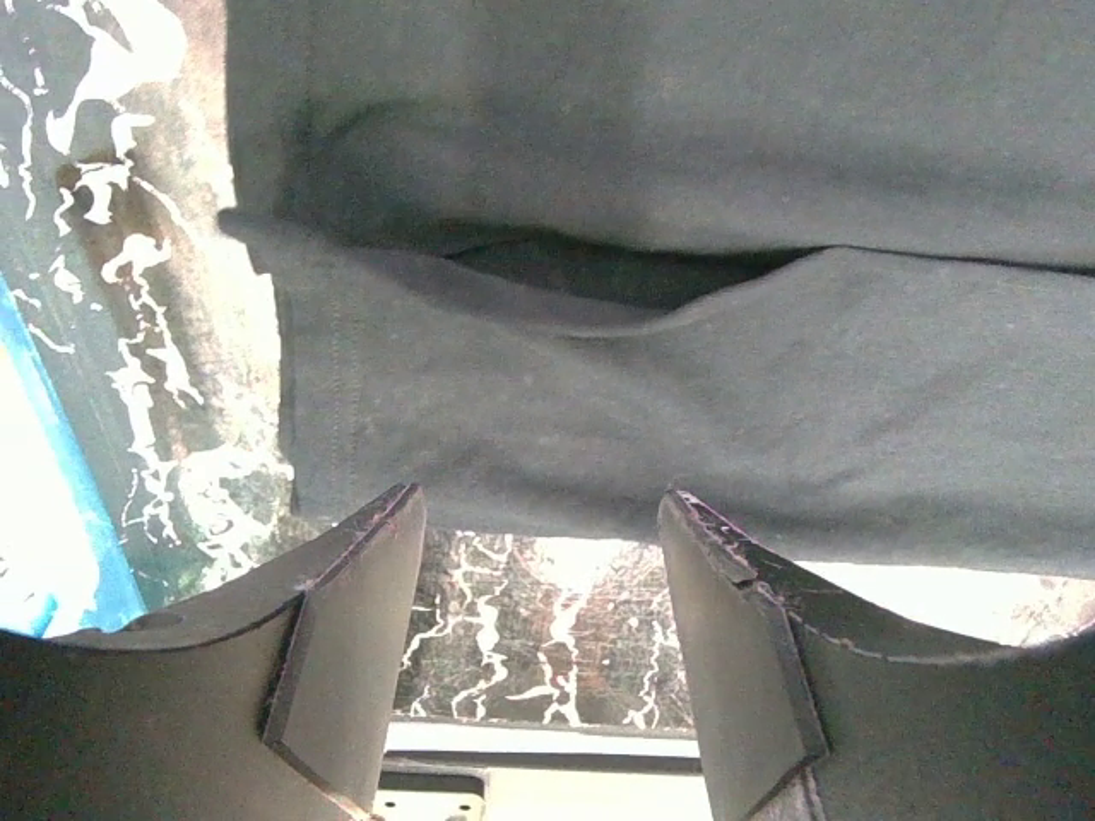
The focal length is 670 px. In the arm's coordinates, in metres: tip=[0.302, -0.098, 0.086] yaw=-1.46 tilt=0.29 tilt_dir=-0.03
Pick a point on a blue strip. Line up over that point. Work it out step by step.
Blue strip: at (35, 515)
Going straight down, the gripper lands at: (534, 345)
Offset right in the picture ≈ -0.147 m
Offset up in the picture ≈ -0.035 m
Picture right, in the arm's axes = (cos(yaw), sin(yaw)) = (cos(-1.46), sin(-1.46)) = (0.111, -0.994)
Picture up, in the arm's axes = (-sin(yaw), cos(yaw)) = (0.994, 0.111)
Move = offset right × picture right + offset up × picture up = -0.147 × (0.111, -0.994) + (-0.035) × (0.994, 0.111) = (-0.051, 0.142) m
New position = tip + move = (0.302, -0.098) + (-0.051, 0.142) = (0.251, 0.044) m
Length of the move = √((-0.051)² + 0.142²) = 0.151 m
Already lined up (within 0.02 m)? 0.151 ≥ 0.02, so no
